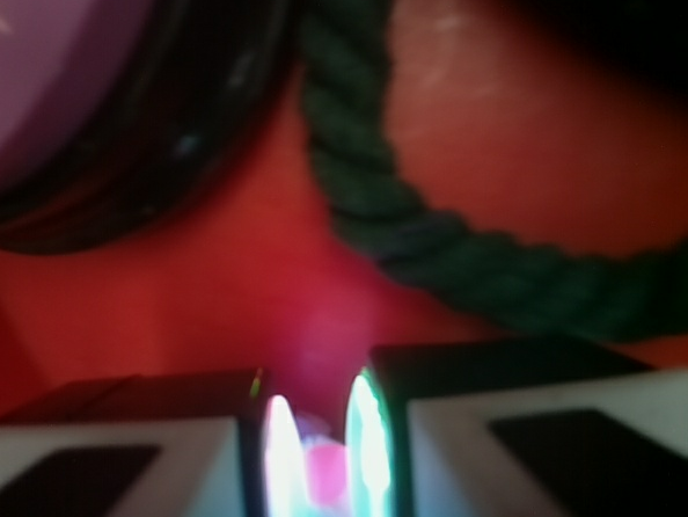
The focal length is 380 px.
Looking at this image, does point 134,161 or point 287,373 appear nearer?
point 134,161

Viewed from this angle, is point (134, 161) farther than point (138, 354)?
No

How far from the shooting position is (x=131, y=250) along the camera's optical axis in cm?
6.9

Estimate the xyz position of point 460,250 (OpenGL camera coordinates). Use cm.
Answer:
(1.9, 0.1, -6.2)

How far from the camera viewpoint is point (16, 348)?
2.83 inches

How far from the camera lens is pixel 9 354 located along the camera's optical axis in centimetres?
7.1

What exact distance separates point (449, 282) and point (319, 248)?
0.89 inches

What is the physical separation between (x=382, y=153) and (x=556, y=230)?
3.1cm

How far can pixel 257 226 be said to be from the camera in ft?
0.220

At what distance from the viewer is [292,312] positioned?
0.070 metres

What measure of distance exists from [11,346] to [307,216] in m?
0.068

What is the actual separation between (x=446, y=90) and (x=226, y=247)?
0.148 ft

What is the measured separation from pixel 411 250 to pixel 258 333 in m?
0.032

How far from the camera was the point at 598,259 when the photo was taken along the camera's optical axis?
0.204ft

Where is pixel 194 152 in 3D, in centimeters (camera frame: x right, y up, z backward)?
(-2.2, 1.6, -5.5)

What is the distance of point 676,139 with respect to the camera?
59 mm

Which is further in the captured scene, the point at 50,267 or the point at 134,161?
the point at 50,267

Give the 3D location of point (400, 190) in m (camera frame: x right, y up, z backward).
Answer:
(0.009, 0.011, -0.062)

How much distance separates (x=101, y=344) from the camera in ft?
0.237

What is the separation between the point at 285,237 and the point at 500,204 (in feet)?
0.119

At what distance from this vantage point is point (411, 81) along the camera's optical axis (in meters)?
0.060
